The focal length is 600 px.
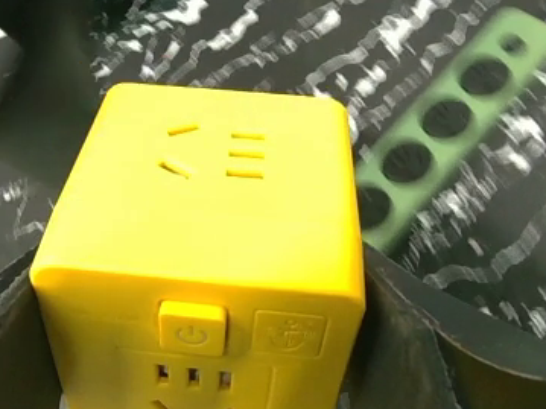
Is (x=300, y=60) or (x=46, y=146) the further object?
(x=300, y=60)

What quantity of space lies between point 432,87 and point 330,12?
0.114 metres

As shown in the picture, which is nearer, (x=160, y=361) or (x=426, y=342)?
(x=426, y=342)

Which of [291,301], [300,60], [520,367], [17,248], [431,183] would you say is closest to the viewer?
[520,367]

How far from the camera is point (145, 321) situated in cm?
10.6

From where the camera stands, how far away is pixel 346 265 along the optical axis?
0.345 ft

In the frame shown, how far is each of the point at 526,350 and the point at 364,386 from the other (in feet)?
0.149

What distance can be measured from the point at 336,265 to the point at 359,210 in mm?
313

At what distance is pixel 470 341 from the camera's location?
0.084 metres

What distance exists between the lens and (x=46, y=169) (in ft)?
0.692

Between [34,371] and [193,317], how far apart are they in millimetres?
34

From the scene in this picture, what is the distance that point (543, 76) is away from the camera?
47.2 cm

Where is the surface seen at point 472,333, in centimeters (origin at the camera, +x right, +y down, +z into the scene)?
(2.8, 1.8, 8.8)

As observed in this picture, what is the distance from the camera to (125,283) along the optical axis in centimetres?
10.1

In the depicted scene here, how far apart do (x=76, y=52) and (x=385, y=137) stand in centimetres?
26.4

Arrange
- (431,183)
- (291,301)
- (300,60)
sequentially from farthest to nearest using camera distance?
(300,60)
(431,183)
(291,301)

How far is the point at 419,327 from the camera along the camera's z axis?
0.090 meters

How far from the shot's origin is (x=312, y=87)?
49.4cm

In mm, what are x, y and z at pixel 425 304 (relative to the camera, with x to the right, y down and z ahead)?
(24, 16, 100)

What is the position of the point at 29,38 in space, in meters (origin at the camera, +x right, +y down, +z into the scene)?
(-0.095, -0.065, 0.221)

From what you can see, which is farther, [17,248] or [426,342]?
[17,248]

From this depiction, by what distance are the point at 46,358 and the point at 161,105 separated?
0.059 metres

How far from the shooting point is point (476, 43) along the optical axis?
0.457 m
